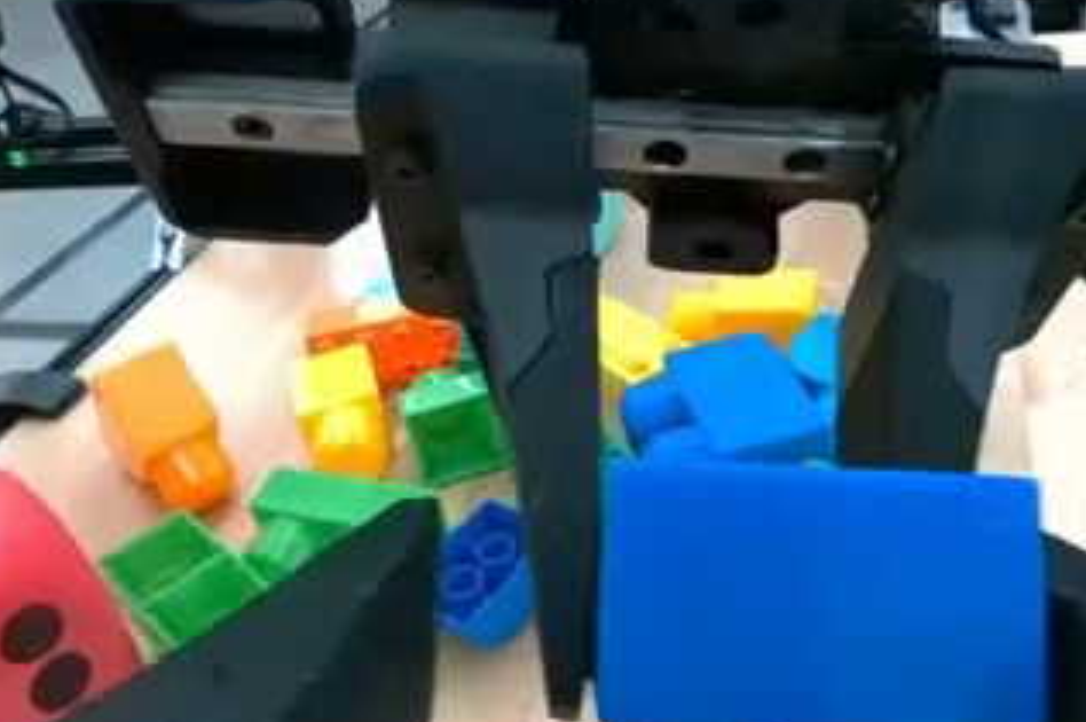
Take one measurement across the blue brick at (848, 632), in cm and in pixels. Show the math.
True span ≈ 3.3 cm
Opposite edges: (598, 619), (1044, 643)
Span in pixels = √((1044 − 598)² + (643 − 619)²) = 447 px
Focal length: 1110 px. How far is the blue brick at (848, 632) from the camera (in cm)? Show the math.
Depth = focal length × true span ÷ span in pixels = 1110 × 3.3 ÷ 447 = 8.2 cm
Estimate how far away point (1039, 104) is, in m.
0.143
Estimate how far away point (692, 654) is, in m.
0.085
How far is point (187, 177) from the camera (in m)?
0.175
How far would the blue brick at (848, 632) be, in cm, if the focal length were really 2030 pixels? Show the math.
Depth = focal length × true span ÷ span in pixels = 2030 × 3.3 ÷ 447 = 15.0 cm
